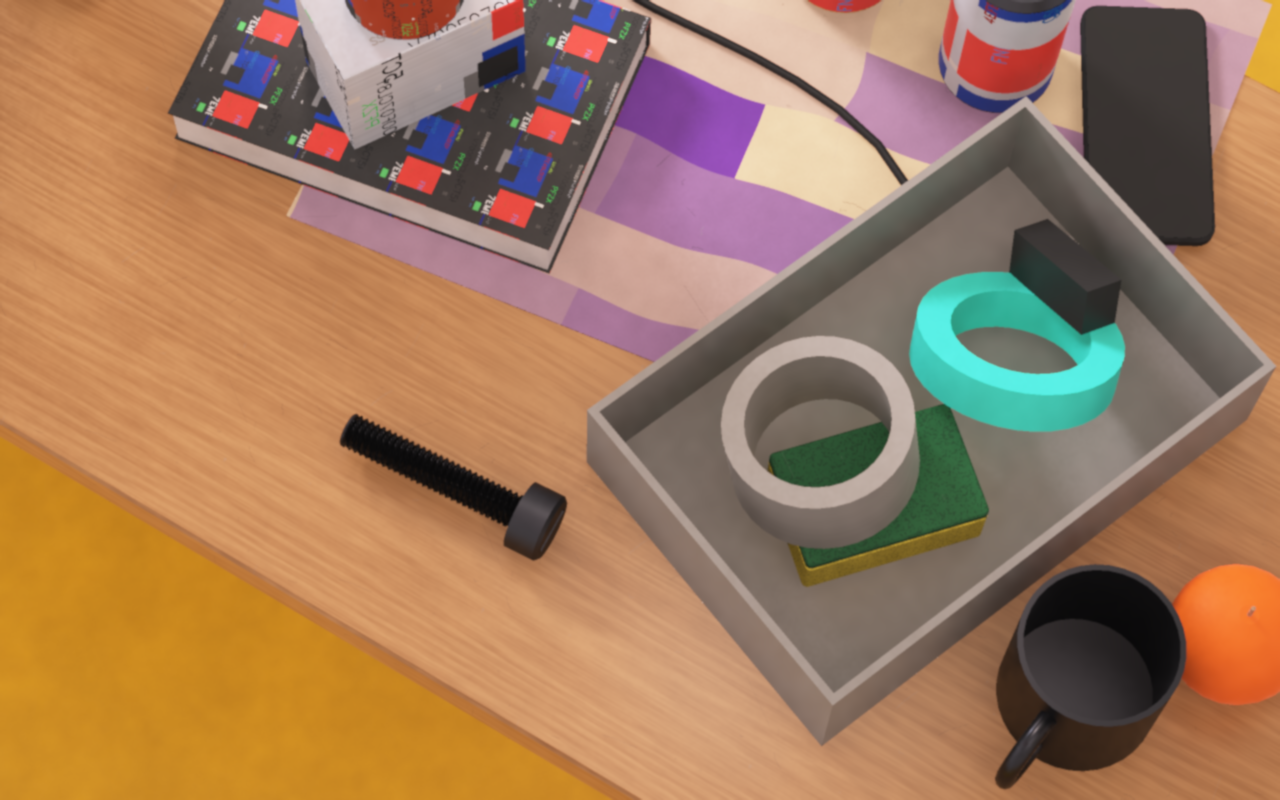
Query: how far is the phone located at (1150, 115) from the bolt located at (464, 486) in real life
a: 1.6 m
b: 3.0 m
c: 0.4 m
d: 0.8 m
Result: c
Query: how far the point at (1273, 594) from the point at (980, 386)
a: 0.1 m
b: 0.2 m
Result: b
Query: What's the distance from my viewpoint to the point at (980, 386)?
a: 0.2 m
b: 1.6 m
c: 0.8 m
d: 0.4 m
Result: b
Query: what is distance between the point at (805, 656) and the point at (1235, 591)
a: 0.2 m
b: 0.4 m
Result: a
